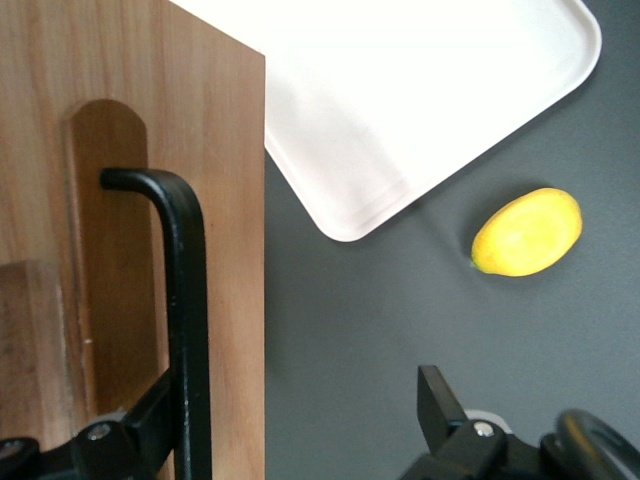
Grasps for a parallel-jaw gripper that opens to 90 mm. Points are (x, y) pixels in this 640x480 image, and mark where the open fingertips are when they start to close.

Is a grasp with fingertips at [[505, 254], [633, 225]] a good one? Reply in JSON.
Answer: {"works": false, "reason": "finger_hits_object"}

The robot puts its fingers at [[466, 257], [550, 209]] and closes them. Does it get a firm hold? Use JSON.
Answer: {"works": false, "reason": "finger_hits_object"}

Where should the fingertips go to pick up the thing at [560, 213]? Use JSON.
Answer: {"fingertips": [[492, 195], [551, 270]]}

